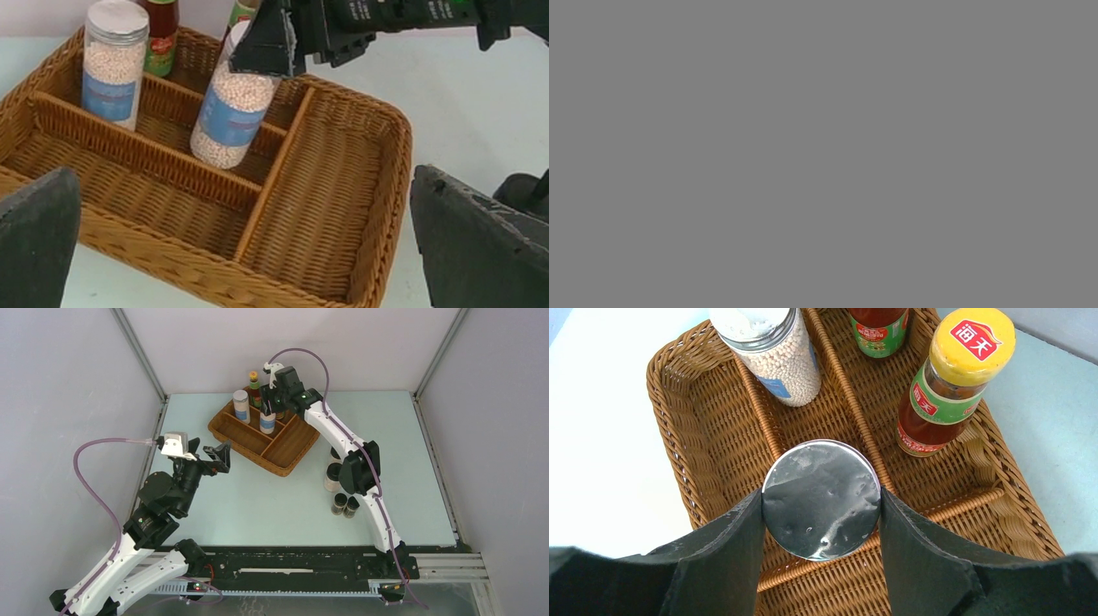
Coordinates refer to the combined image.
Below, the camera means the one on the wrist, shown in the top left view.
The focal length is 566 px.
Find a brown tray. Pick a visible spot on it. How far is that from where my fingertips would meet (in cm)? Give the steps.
Where the fingertips would meet: at (245, 181), depth ≈ 14.9 cm
Brown tray: at (333, 205), depth ≈ 60.9 cm
Ahead = object depth - fingertip depth = 60.9 - 14.9 = 46.0 cm
Right of the fingertips ≈ 9.1 cm
Down from the fingertips ≈ 8.1 cm
Straight-line distance = √(ahead² + right² + down²) = √(46.0² + 9.1² + 8.1²) = 47.6 cm
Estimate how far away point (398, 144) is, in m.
0.62
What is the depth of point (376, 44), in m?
0.86
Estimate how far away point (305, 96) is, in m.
0.68
